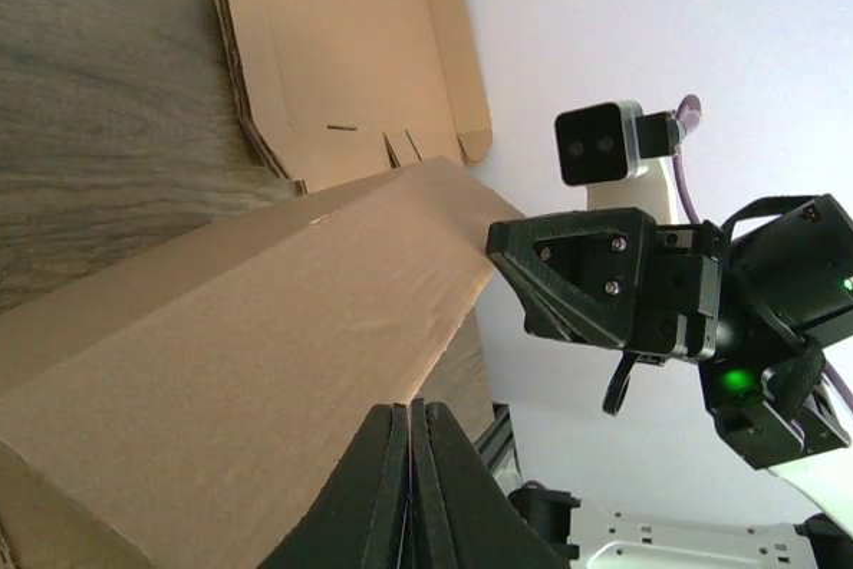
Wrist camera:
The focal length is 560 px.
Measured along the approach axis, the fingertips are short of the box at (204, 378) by 26 mm.
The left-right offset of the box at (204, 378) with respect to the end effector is 45 mm left.
